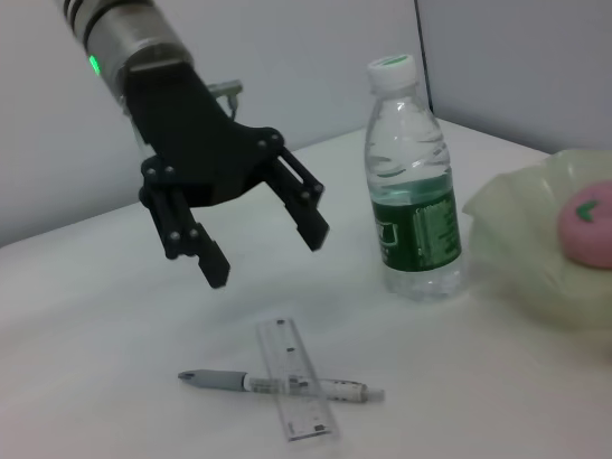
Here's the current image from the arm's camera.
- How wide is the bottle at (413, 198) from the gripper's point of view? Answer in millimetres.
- 60 mm
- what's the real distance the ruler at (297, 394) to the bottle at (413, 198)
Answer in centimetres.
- 15.7 cm
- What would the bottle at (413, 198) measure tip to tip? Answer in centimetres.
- 18.0 cm
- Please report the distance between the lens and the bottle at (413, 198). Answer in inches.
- 18.8 in
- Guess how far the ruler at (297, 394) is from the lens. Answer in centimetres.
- 44.4 cm
